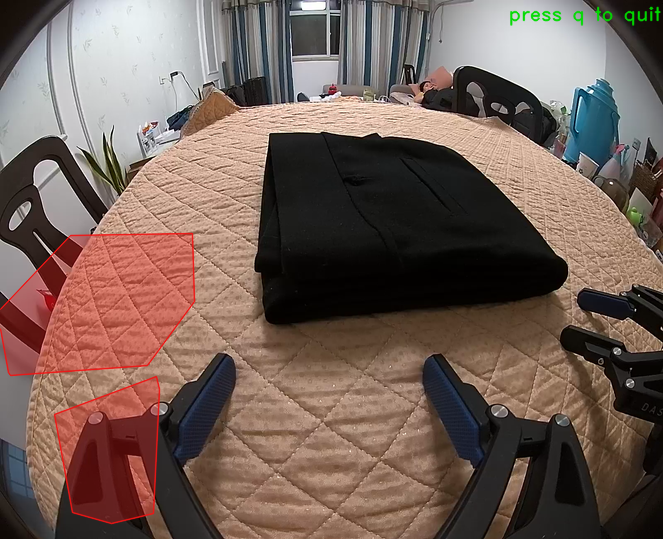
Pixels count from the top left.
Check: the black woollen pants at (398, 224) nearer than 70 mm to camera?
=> no
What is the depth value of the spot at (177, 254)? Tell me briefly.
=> That's 165 mm.
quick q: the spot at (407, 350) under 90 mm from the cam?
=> no
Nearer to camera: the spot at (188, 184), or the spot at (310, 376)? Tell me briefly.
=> the spot at (310, 376)
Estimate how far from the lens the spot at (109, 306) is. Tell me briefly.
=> Roughly 135 mm.
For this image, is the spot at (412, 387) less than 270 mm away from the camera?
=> yes
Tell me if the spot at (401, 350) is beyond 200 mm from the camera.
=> no
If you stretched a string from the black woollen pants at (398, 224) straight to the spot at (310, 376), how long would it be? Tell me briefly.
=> Best guess: 94 mm.
